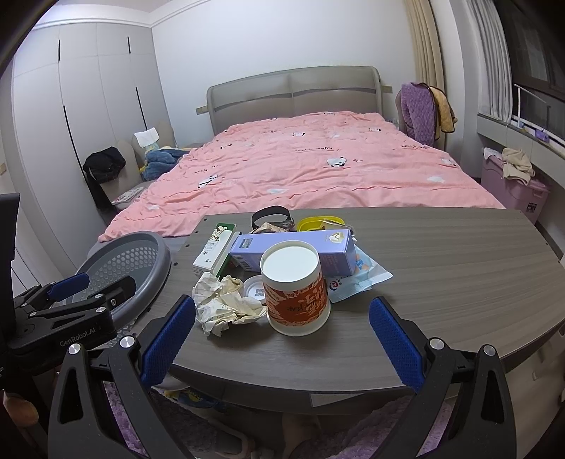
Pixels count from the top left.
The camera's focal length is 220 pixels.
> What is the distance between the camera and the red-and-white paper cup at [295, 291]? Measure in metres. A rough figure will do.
The distance between the lens and the red-and-white paper cup at [295, 291] is 0.18 metres.
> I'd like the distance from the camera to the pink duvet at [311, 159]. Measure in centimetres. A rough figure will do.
In camera coordinates, the pink duvet at [311, 159] has a depth of 90 centimetres.
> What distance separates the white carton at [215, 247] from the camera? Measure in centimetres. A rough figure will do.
Along the camera's viewing axis, the white carton at [215, 247] is 29 centimetres out.
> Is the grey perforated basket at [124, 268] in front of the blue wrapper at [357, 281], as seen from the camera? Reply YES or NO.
NO
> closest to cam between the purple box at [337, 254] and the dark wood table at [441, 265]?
Looking at the purple box at [337, 254] and the dark wood table at [441, 265], the camera sits closer to the purple box.
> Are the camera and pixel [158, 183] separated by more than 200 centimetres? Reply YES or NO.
NO
